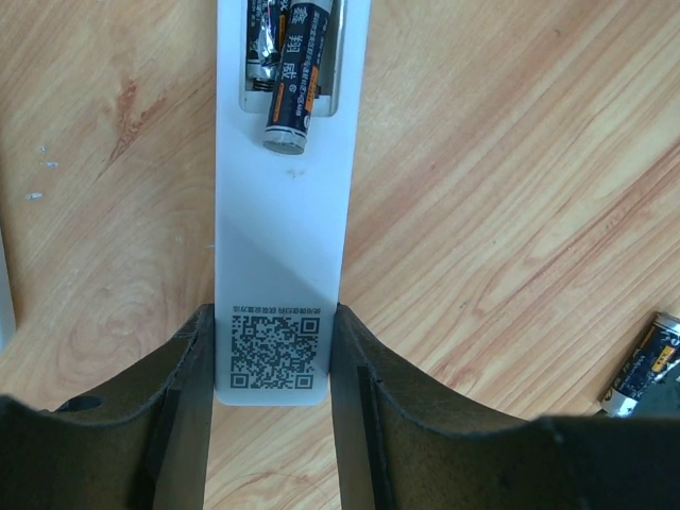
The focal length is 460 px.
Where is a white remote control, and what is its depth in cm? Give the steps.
Location: (277, 213)
Endpoints: (214, 202), (348, 203)
Size in pixels = sqrt((348 - 214)^2 + (203 - 202)^2) = 134 px
Physical size: about 3.5 cm
Distance = focal length * physical size / size in pixels = 460 * 3.5 / 134 = 12.0 cm
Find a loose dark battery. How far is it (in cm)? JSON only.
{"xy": [643, 360], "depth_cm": 16.9}
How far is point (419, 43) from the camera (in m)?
0.13
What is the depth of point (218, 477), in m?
0.17
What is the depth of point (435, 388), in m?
0.09
